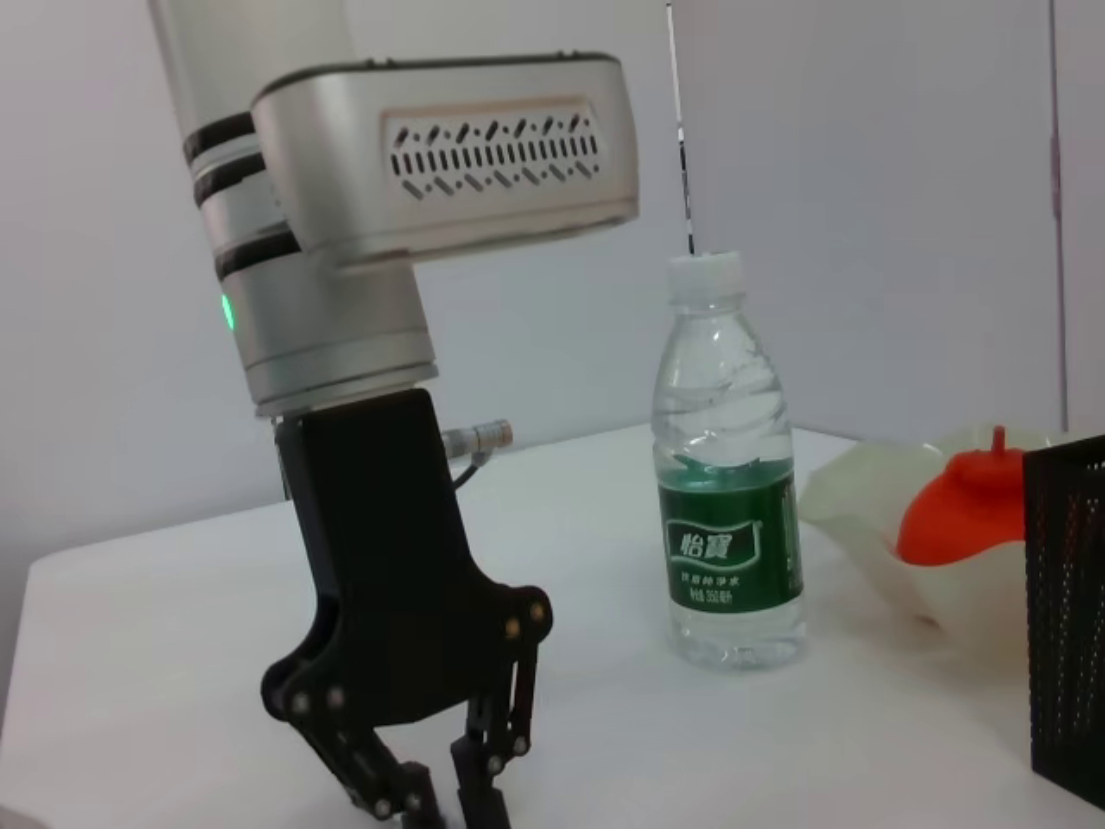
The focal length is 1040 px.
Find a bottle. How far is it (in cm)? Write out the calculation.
Location: (722, 449)
Edges: (708, 256), (739, 669)
Size in the image = √((739 - 708)² + (669 - 256)²) = 414 px
Actual size ≈ 17.5 cm
Distance from the camera = focal length · actual size / size in the image = 1040 · 17.5 / 414 = 44.0 cm
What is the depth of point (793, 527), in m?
0.45
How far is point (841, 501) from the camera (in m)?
0.52
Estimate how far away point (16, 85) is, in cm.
76.7
